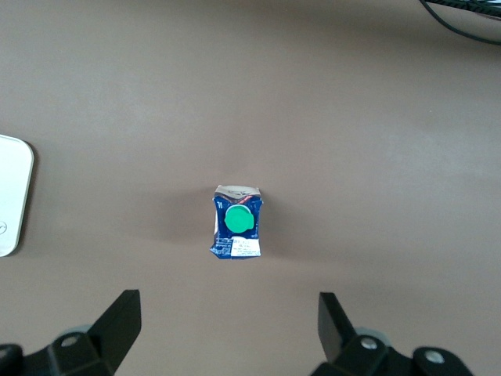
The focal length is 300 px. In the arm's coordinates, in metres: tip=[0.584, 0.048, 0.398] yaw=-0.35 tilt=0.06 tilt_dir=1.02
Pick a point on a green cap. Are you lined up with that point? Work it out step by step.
Green cap: pixel (239, 219)
Going straight down, the gripper lands at: (239, 230)
Error right in the image ≈ 0.000 m
Error up in the image ≈ 0.013 m
Image right, in the arm's axes = (cos(yaw), sin(yaw)) = (cos(-0.35), sin(-0.35)) = (0.939, -0.343)
Image up, in the arm's axes = (-sin(yaw), cos(yaw)) = (0.343, 0.939)
Move = error right × image right + error up × image up = 0.000 × (0.939, -0.343) + 0.013 × (0.343, 0.939) = (0.004, 0.012) m
Goal = tip + move = (0.584, 0.048) + (0.004, 0.012) = (0.588, 0.060) m
Length of the move = √(0.004² + 0.012²) = 0.013 m
Lined up (within 0.02 m)? 0.013 < 0.02, so yes
